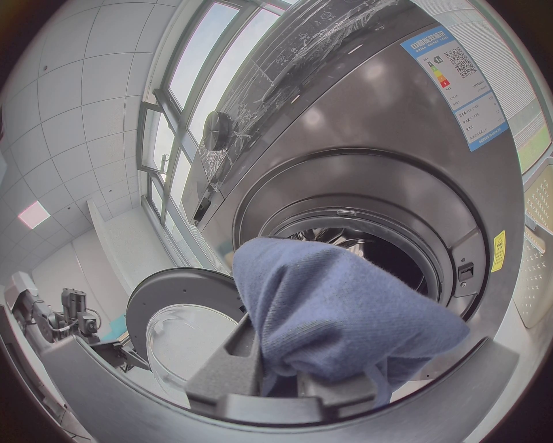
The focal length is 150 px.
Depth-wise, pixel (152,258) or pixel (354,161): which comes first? pixel (354,161)
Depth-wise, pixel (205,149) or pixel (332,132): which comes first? pixel (332,132)
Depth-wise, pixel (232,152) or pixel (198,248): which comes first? pixel (232,152)
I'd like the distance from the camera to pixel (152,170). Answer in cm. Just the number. 220.8
